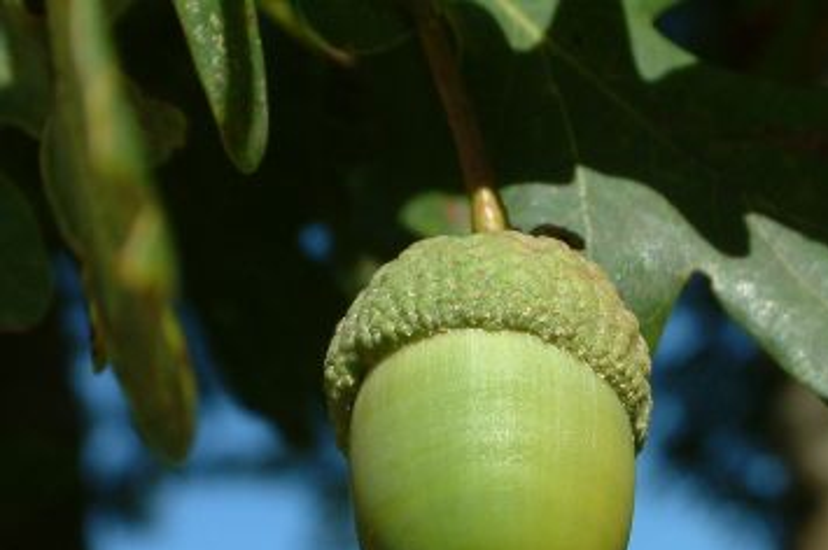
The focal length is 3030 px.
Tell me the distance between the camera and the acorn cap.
Approximately 178 mm
